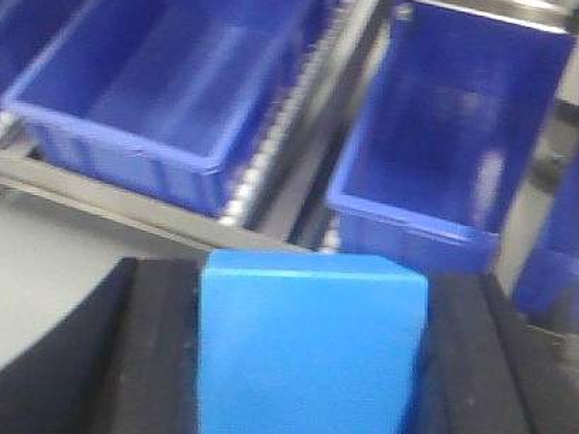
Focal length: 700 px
Estimate the real-world distance between the blue block at x=309, y=403 and the point at x=198, y=41. (in centimeters) Answer in a sentence.
It comes to 128.9 centimetres.
Find the depth of the point at x=429, y=335. (in centimeters) Tell me briefly.
Looks like 10.6 centimetres.
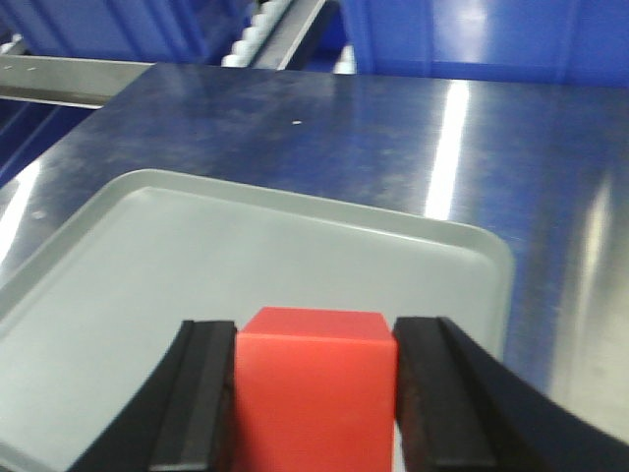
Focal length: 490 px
Estimate the real-world distance between the grey tray at x=294, y=208 and the red block at x=312, y=398. (in centimeters) Answer in a sentence.
It comes to 29.2 centimetres.
Find the depth of the point at x=417, y=63. (in centimeters) Tell me briefly.
Looks like 51.3 centimetres.
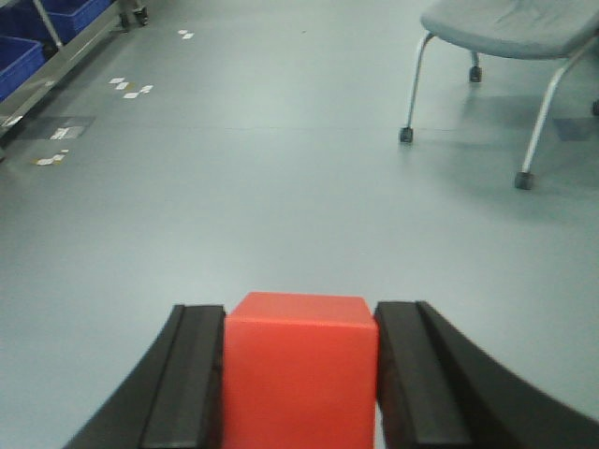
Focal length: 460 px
Estimate the real-world distance between the point at x=518, y=78 and the point at x=581, y=164. (in centimeters) Answer in a sentence.
It comes to 55.7 centimetres.
Find the depth of the red block at x=300, y=378. (in centimeters) Tell me briefly.
Looks like 10.0 centimetres.
